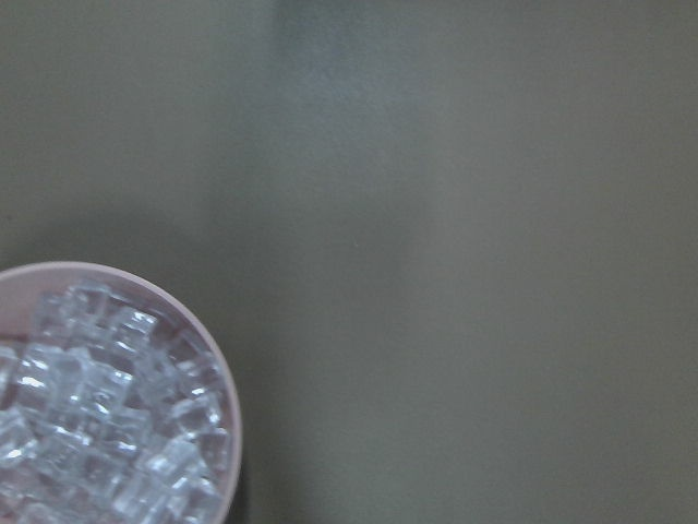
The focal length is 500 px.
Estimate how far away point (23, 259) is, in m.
0.373
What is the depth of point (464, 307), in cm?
38.4
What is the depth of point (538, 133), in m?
0.401
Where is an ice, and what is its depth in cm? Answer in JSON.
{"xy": [17, 442], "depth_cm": 30.4}
